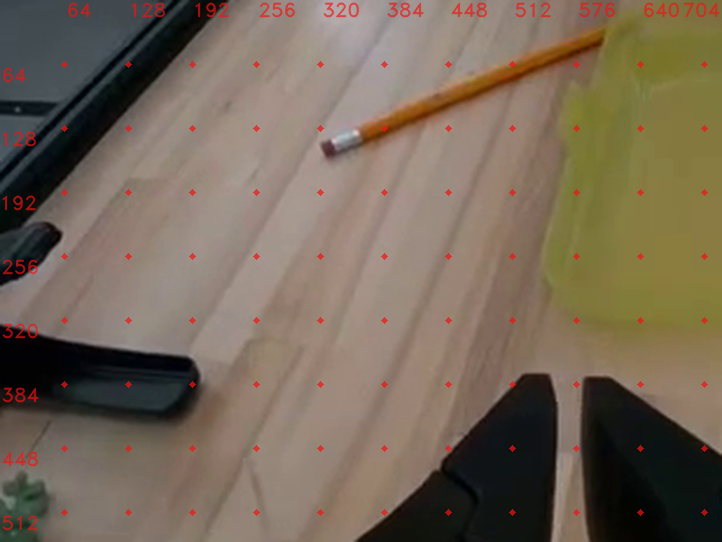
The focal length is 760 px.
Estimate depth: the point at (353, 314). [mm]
I'd say 311 mm.
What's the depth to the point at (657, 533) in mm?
67 mm, roughly.
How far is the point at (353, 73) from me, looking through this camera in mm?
Roughly 443 mm from the viewpoint.
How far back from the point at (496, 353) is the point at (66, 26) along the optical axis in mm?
Close to 2733 mm.
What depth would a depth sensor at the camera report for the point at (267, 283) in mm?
Somewhere near 338 mm.
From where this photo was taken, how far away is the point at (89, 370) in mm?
Close to 319 mm.
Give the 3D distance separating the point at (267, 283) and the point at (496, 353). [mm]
I get 110 mm.
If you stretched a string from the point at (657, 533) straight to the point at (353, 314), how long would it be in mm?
I get 246 mm.
